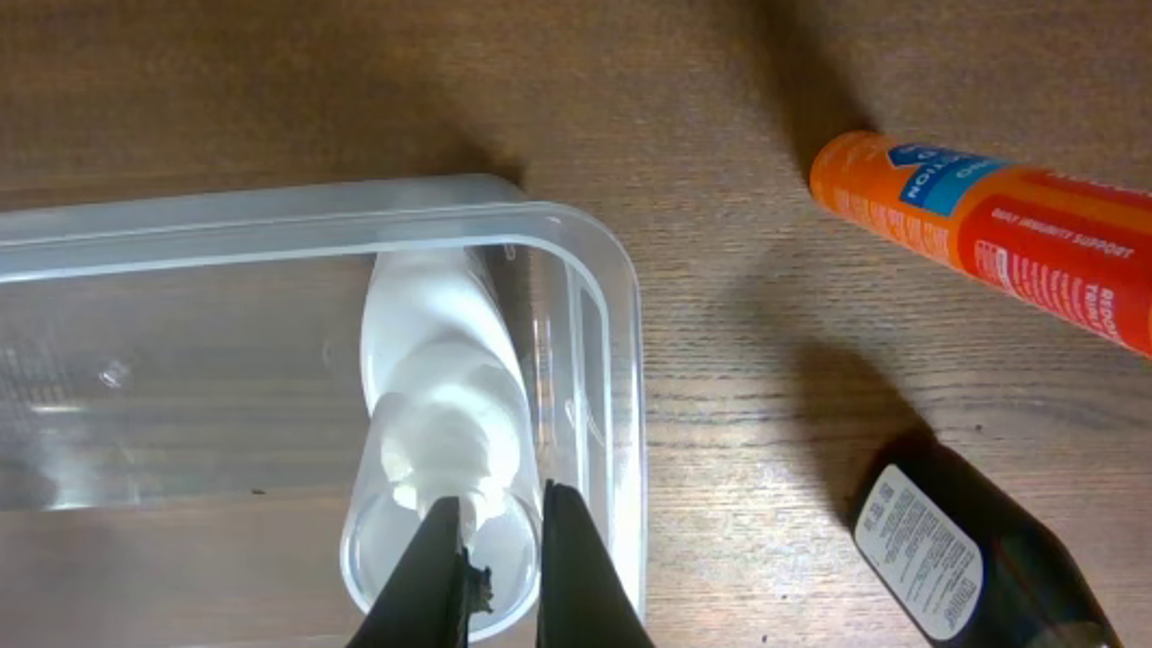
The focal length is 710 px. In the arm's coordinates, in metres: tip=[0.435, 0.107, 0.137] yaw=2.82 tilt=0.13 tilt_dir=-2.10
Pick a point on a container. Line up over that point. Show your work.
Container: at (79, 419)
Going straight down, the gripper lands at: (465, 251)
Error right in the picture ~ -0.140 m
Error up in the picture ~ -0.063 m
Picture right, in the arm's axes = (cos(yaw), sin(yaw)) = (cos(2.82), sin(2.82)) = (-0.949, 0.316)
Picture up, in the arm's axes = (-sin(yaw), cos(yaw)) = (-0.316, -0.949)
Move = error right * picture right + error up * picture up = -0.140 * (-0.949, 0.316) + (-0.063) * (-0.316, -0.949) = (0.153, 0.016) m
Target = tip + move = (0.435, 0.107) + (0.153, 0.016) = (0.588, 0.123) m
Length of the move = sqrt(0.153**2 + 0.016**2) = 0.154 m
Lined up already (within 0.02 m)? 0.154 >= 0.02, so no
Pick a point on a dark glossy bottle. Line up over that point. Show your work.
Dark glossy bottle: at (973, 566)
Going straight down, the gripper lands at: (465, 251)
Error right in the picture ~ 0.150 m
Error up in the picture ~ -0.083 m
Picture right, in the arm's axes = (cos(yaw), sin(yaw)) = (cos(2.82), sin(2.82)) = (-0.949, 0.316)
Picture up, in the arm's axes = (-sin(yaw), cos(yaw)) = (-0.316, -0.949)
Move = error right * picture right + error up * picture up = 0.150 * (-0.949, 0.316) + (-0.083) * (-0.316, -0.949) = (-0.116, 0.126) m
Target = tip + move = (0.435, 0.107) + (-0.116, 0.126) = (0.319, 0.233) m
Length of the move = sqrt((-0.116)**2 + 0.126**2) = 0.171 m
Lined up already (within 0.02 m)? 0.171 >= 0.02, so no
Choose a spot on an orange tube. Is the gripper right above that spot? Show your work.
Orange tube: at (1059, 237)
Going straight down, the gripper lands at: (465, 251)
Error right in the picture ~ 0.114 m
Error up in the picture ~ 0.029 m
Picture right, in the arm's axes = (cos(yaw), sin(yaw)) = (cos(2.82), sin(2.82)) = (-0.949, 0.316)
Picture up, in the arm's axes = (-sin(yaw), cos(yaw)) = (-0.316, -0.949)
Move = error right * picture right + error up * picture up = 0.114 * (-0.949, 0.316) + 0.029 * (-0.316, -0.949) = (-0.117, 0.009) m
Target = tip + move = (0.435, 0.107) + (-0.117, 0.009) = (0.318, 0.116) m
Length of the move = sqrt((-0.117)**2 + 0.009**2) = 0.117 m
Lined up (within 0.02 m)? 0.117 >= 0.02, so no
